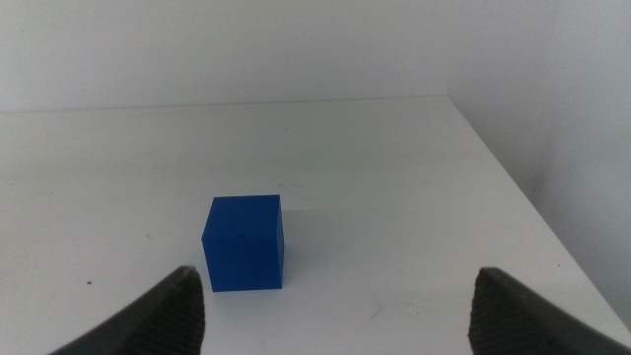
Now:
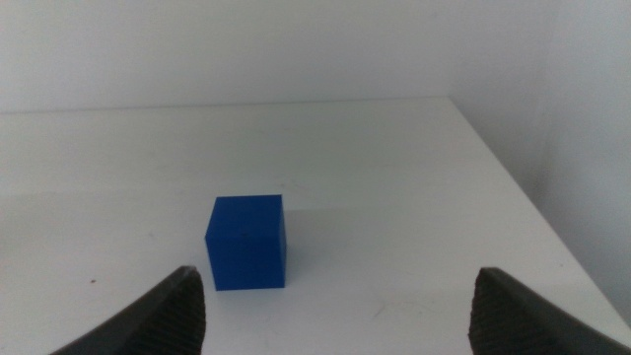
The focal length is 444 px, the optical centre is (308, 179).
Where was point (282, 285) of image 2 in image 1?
[279, 286]
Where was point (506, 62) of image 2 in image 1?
[504, 61]
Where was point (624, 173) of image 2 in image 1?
[623, 172]
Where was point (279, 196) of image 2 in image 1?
[277, 196]
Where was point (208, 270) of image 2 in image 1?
[205, 271]
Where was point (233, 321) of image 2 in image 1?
[230, 323]
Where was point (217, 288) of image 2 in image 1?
[214, 289]
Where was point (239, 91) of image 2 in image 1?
[237, 90]
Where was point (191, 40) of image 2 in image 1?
[189, 40]
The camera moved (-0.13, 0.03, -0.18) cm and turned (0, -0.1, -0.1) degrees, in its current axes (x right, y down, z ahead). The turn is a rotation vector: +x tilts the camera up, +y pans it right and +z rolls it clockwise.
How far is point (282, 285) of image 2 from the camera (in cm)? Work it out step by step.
Same point in image 1: (279, 286)
Lens distortion: small
With the camera's turn undone = (279, 286) rotated by (0, 0.1, 0.1) degrees = (280, 286)
Shift in x = 280 - 282 = -2 px, too small to triangulate
Depth by eye ~ 32.4 cm
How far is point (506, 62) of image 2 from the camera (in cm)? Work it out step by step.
Same point in image 1: (504, 61)
Lens distortion: small
With the camera's turn undone = (504, 61) rotated by (0, 0.1, 0.1) degrees = (505, 61)
Shift in x = 505 - 506 = -1 px, too small to triangulate
Depth by eye ~ 61.3 cm
